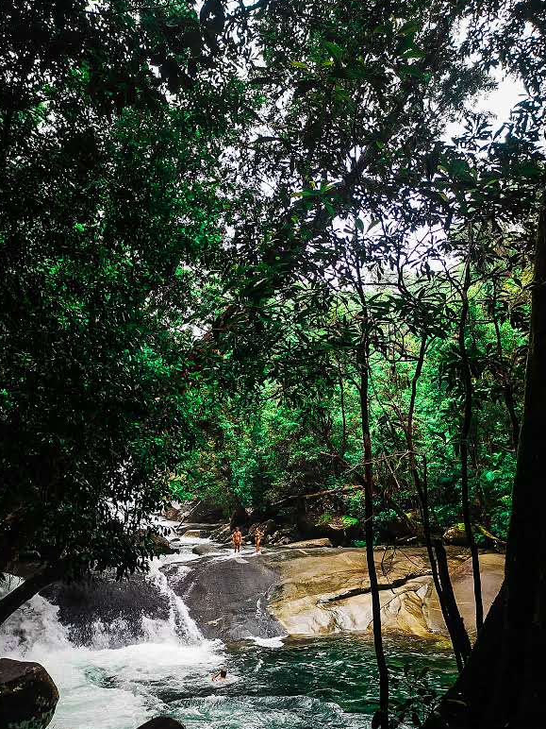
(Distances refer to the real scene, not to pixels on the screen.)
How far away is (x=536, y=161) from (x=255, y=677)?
420 inches

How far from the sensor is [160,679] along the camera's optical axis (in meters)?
10.5

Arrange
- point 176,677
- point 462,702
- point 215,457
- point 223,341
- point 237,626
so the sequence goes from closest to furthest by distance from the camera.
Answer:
1. point 462,702
2. point 223,341
3. point 176,677
4. point 237,626
5. point 215,457

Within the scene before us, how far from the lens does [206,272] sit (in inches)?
325

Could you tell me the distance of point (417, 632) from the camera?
1160 cm

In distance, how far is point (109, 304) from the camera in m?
4.67

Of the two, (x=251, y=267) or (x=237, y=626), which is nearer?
(x=251, y=267)

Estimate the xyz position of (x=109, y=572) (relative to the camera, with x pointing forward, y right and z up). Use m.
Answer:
(15.20, -5.17, -6.59)

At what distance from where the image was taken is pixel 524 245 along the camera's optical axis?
486cm

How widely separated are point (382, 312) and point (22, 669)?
825 centimetres

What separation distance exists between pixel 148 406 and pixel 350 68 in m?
3.92

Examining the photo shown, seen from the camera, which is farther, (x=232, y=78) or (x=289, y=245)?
(x=232, y=78)

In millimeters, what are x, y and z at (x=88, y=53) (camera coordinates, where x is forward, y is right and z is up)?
(2899, -1118, 1879)

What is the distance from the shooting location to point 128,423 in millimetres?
4656

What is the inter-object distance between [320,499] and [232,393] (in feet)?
65.0

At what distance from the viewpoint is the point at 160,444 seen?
20.4ft

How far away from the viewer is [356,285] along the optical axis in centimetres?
391

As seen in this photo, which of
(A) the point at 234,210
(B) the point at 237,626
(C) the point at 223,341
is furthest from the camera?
(B) the point at 237,626

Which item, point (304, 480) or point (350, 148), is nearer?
point (350, 148)

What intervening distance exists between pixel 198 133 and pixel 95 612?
12588 millimetres

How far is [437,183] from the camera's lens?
3.47 m

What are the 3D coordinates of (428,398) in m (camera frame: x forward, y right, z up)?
(16.47, 5.33, -1.15)

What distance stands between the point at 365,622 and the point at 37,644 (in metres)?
8.14
